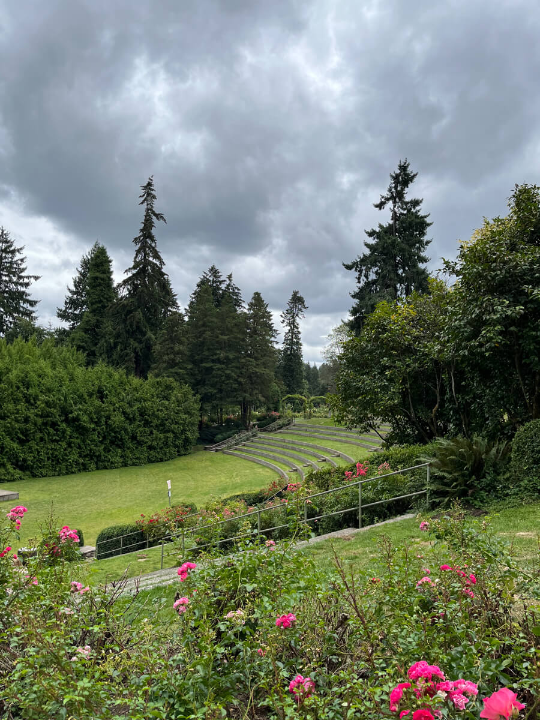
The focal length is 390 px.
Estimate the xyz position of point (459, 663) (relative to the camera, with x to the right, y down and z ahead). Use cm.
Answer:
(81, 130, 168)

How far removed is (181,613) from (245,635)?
41 cm

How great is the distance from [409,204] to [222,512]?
84.8ft

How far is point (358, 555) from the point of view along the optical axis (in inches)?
190

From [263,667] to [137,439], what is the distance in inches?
914

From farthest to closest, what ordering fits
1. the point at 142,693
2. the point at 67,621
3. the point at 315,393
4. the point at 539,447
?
the point at 315,393, the point at 539,447, the point at 67,621, the point at 142,693

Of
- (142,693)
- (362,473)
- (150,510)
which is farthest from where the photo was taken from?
(150,510)

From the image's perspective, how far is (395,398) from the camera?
10.1 m

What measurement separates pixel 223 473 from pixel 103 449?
708 centimetres

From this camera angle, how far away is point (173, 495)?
666 inches

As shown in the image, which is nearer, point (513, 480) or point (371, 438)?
point (513, 480)

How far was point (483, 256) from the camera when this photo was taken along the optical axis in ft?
24.6

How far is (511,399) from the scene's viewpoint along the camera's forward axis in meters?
7.94

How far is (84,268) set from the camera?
42969mm

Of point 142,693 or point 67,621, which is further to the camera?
point 67,621

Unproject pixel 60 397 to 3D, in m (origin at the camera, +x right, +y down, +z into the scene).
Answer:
(-10.75, 1.92, 20.12)

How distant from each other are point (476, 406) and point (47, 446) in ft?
63.5

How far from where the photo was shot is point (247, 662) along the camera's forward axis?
79.4 inches

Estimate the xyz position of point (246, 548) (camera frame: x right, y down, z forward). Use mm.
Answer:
(-165, 1341, 2801)

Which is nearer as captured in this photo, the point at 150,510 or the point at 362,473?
the point at 362,473

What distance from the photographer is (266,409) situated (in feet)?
120

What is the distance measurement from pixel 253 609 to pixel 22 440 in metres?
20.6

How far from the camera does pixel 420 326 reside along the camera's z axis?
429 inches
